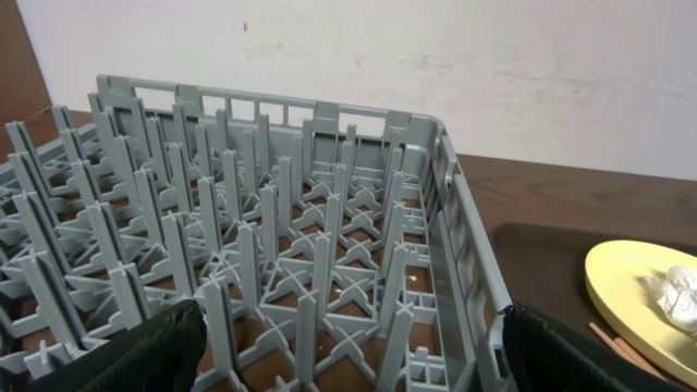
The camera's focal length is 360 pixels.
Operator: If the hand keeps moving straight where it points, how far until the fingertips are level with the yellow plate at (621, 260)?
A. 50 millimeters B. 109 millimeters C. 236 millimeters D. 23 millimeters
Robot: C
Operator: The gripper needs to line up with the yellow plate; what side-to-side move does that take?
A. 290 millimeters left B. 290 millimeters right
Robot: B
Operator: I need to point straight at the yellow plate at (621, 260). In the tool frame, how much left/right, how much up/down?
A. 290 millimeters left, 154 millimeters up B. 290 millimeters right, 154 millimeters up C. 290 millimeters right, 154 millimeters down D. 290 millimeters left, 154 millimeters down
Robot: C
